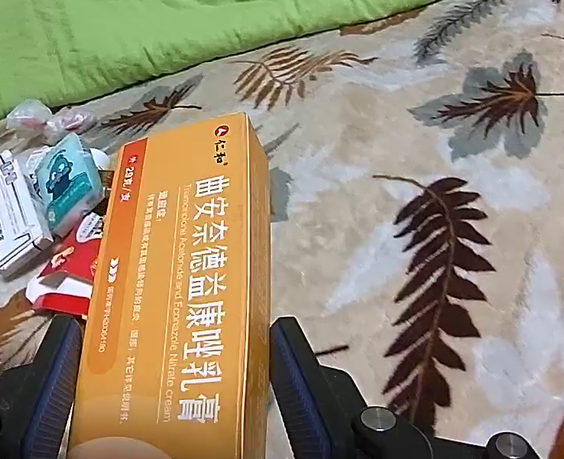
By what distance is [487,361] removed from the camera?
0.202 metres

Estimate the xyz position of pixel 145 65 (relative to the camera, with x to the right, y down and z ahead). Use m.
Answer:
(-0.170, -0.212, 0.561)

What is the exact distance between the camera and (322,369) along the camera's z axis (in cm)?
10.1

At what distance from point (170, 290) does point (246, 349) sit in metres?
0.025

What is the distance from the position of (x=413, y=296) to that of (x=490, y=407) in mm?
75

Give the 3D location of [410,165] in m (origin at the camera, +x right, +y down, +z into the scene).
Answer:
(0.093, -0.043, 0.323)

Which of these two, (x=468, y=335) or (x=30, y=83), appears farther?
(x=30, y=83)

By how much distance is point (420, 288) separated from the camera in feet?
0.799

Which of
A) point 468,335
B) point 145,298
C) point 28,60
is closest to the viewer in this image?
point 145,298

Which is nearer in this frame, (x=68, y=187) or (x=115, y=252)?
(x=115, y=252)

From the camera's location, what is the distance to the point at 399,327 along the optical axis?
230mm

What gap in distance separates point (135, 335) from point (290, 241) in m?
0.194

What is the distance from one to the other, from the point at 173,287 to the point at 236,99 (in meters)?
0.384

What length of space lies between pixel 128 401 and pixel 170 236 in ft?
0.146

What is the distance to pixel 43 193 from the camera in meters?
0.354

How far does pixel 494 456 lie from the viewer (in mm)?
74

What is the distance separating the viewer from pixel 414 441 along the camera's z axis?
77 mm

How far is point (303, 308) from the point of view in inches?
9.99

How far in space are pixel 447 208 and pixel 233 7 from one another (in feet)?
1.416

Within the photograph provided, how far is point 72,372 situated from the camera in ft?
0.323

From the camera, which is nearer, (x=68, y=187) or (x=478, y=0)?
(x=68, y=187)

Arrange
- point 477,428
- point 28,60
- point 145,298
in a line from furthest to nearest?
point 28,60, point 477,428, point 145,298

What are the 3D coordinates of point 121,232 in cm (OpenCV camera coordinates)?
(-4.5, 0.1, 12.7)
